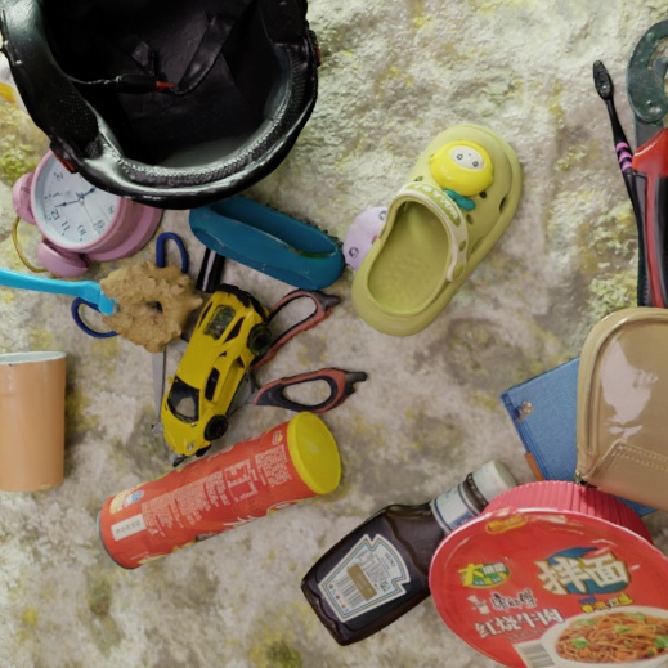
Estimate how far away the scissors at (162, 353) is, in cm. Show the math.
Edges: (83, 333), (181, 237)
Actual size across the view ≈ 12.7 cm
Size in the image = √((181 − 83)² + (333 − 237)²) = 137 px
Focal length ≈ 1180 px
Depth = focal length × actual size ÷ size in the image = 1180 × 12.7 ÷ 137 = 109.4 cm
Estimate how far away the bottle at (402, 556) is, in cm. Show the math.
Edges: (318, 618), (511, 473)
Actual size across the view ≈ 19.6 cm
Size in the image = √((511 − 318)² + (618 − 473)²) = 241 px
Depth = focal length × actual size ÷ size in the image = 1180 × 19.6 ÷ 241 = 96.0 cm
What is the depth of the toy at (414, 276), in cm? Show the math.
Edges: (440, 219), (367, 324)
Actual size across the view ≈ 10.7 cm
Size in the image = √((440 − 367)² + (324 − 219)²) = 128 px
Depth = focal length × actual size ÷ size in the image = 1180 × 10.7 ÷ 128 = 98.6 cm
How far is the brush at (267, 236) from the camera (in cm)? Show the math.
Edges: (190, 210), (341, 274)
Actual size across the view ≈ 14.0 cm
Size in the image = √((341 − 190)² + (274 − 210)²) = 164 px
Depth = focal length × actual size ÷ size in the image = 1180 × 14.0 ÷ 164 = 100.7 cm
